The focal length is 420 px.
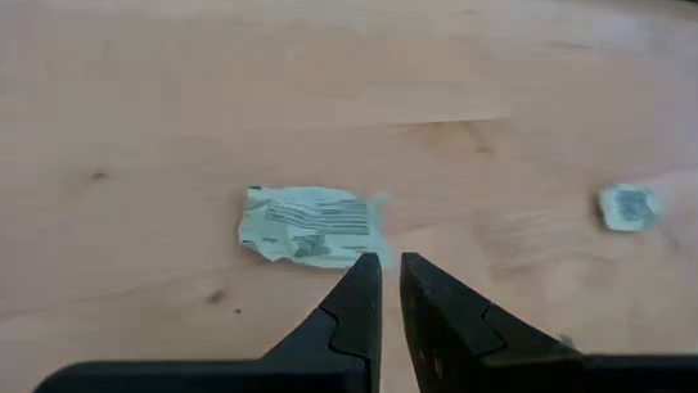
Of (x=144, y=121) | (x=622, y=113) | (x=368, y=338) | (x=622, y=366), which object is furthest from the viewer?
(x=622, y=113)

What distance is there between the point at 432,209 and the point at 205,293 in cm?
9.5

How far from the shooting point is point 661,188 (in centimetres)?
26.4

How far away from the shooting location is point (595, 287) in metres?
0.205

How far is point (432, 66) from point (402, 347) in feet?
0.431

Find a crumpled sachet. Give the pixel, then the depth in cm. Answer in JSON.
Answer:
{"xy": [310, 226], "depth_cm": 14.7}

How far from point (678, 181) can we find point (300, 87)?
0.871 feet

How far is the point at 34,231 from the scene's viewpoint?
0.111 meters

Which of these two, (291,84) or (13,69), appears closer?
(13,69)

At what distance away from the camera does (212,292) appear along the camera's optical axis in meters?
0.127

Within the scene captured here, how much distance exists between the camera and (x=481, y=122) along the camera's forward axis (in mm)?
206

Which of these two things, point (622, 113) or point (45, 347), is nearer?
point (45, 347)

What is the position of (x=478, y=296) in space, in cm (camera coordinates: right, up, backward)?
(2.4, -1.9, -7.9)

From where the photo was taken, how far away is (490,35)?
0.762 feet

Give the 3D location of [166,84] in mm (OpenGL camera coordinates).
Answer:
(-62, 38, -141)

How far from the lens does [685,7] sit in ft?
1.259

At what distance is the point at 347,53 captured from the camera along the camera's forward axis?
0.181 metres

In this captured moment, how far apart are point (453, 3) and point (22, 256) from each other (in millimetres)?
222
